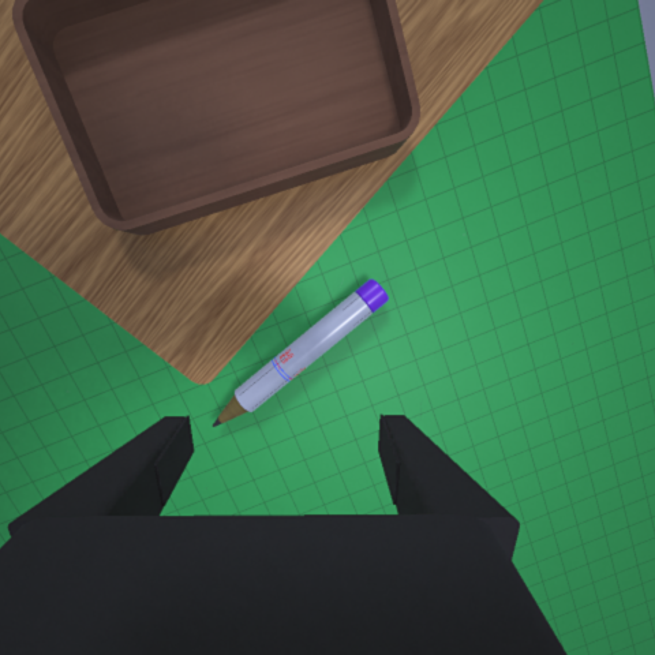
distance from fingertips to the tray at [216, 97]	17.0cm
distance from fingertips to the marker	7.6cm
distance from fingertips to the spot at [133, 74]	19.1cm
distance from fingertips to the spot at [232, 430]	10.7cm
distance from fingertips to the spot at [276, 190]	12.8cm
